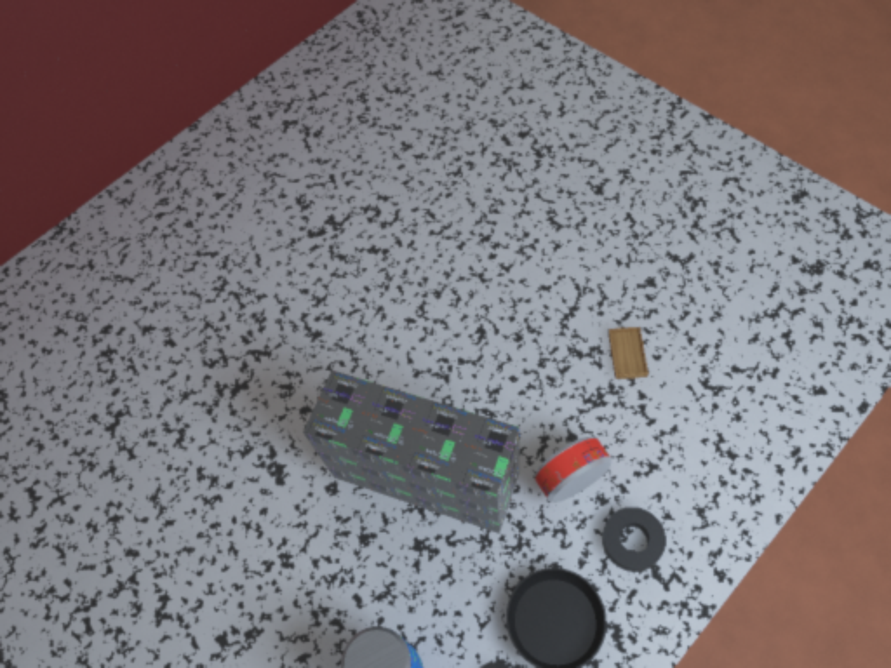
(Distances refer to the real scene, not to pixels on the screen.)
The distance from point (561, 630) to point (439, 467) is 23.4 cm.
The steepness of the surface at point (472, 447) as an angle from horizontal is 0°.
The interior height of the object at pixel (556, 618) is 2.1 cm.
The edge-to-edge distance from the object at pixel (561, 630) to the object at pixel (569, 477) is 7.1 cm.
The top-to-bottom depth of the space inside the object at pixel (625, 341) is 0.8 cm.
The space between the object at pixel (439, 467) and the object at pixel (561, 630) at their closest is 5.9 cm.
